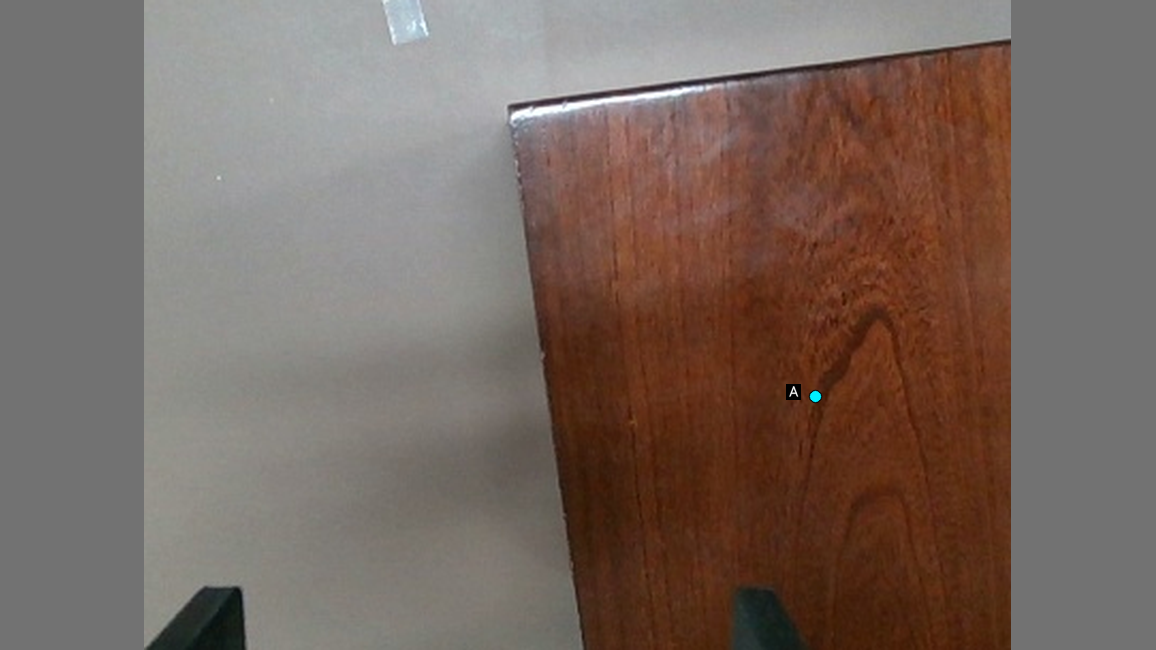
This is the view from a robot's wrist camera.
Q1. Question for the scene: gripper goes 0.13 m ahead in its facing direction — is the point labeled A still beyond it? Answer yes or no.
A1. yes

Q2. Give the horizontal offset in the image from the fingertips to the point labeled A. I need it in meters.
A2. 0.139 m to the right

